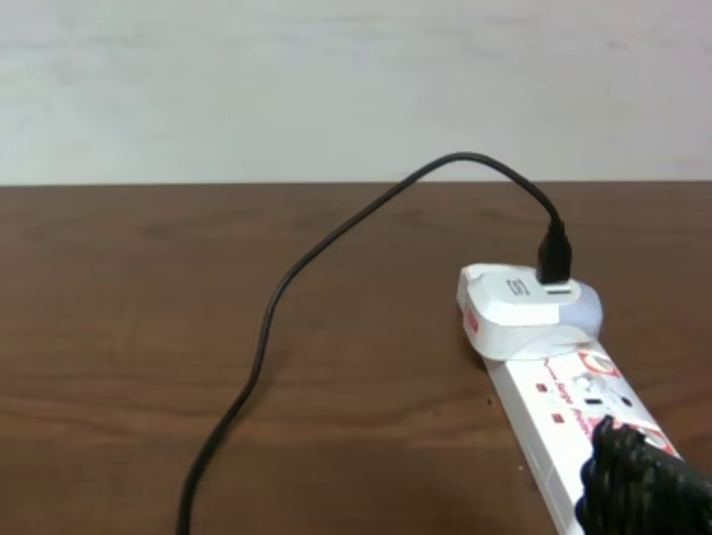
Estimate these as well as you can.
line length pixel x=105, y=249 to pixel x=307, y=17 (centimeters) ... 27
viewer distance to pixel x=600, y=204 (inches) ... 23
